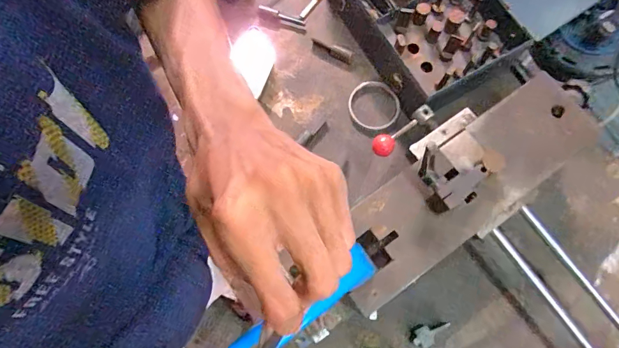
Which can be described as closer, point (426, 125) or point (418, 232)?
point (418, 232)

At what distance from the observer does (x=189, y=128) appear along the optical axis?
23.4cm

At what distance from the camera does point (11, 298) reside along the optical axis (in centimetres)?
25.1

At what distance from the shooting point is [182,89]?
0.797 feet

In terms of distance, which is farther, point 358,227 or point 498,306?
point 498,306

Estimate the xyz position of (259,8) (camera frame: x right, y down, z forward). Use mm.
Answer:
(-87, -287, 655)

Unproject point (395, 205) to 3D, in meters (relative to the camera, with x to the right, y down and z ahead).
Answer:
(0.106, 0.039, 0.463)

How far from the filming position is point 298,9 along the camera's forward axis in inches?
25.66

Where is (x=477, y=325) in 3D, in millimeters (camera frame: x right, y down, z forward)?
(236, 213, 530)

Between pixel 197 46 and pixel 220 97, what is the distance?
2.03 inches

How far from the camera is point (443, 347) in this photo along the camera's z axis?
1.725 ft

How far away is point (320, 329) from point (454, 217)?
0.720 ft

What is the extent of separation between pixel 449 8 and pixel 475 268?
1.332 feet

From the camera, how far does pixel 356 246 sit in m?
0.447

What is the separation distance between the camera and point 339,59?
2.093 feet

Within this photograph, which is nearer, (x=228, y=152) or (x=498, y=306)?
(x=228, y=152)

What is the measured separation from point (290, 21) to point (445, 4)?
25.6 cm

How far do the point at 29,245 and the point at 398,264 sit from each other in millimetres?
356

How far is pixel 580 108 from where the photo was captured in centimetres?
52.3

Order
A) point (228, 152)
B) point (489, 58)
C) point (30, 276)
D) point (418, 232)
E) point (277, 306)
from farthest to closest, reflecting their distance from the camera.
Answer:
point (489, 58) → point (418, 232) → point (30, 276) → point (228, 152) → point (277, 306)

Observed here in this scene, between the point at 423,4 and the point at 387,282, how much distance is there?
442mm

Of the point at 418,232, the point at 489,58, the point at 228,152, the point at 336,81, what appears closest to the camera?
the point at 228,152

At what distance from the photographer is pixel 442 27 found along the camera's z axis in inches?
23.84
